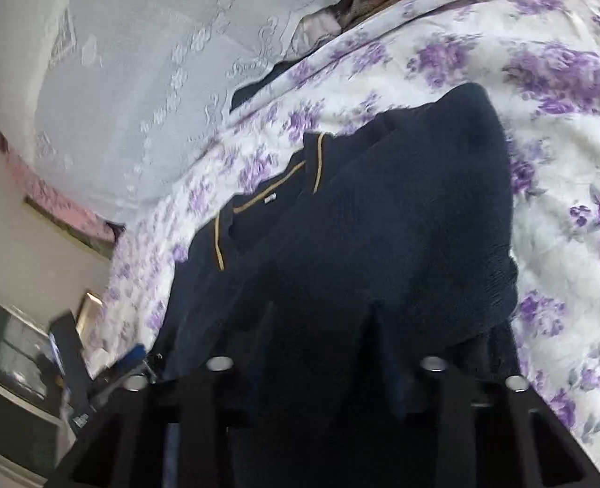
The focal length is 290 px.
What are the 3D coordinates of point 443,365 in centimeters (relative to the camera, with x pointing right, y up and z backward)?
(4.2, -3.7, -7.4)

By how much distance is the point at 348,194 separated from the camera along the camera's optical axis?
165mm

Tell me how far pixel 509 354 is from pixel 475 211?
5.9 centimetres

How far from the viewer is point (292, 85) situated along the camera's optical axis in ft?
1.017

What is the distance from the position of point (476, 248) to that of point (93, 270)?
76.40 inches

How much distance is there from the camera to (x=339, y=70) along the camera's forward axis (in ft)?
0.803

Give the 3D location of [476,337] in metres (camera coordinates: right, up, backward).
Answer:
(0.063, -0.035, -0.086)

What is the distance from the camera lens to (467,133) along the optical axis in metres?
0.119

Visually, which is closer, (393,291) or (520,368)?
(520,368)

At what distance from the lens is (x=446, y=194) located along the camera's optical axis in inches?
4.56

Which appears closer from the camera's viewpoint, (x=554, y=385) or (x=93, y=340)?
(x=554, y=385)

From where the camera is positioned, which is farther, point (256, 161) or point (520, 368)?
point (256, 161)

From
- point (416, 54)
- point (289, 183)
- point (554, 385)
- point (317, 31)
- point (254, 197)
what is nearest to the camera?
point (554, 385)

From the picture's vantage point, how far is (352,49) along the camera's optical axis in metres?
0.232

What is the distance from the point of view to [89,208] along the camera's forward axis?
95.2 cm

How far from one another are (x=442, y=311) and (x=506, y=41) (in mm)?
168

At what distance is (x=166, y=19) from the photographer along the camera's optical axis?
1.268 feet

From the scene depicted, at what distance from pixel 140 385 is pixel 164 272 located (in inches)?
14.39

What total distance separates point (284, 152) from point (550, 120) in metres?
0.249

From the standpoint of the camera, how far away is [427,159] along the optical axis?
133 millimetres

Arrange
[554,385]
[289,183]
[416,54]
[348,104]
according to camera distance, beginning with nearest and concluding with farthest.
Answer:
[554,385] → [416,54] → [348,104] → [289,183]

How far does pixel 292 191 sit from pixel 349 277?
0.409ft

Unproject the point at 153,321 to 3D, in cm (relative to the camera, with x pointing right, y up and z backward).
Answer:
(-20.4, -10.7, -35.4)
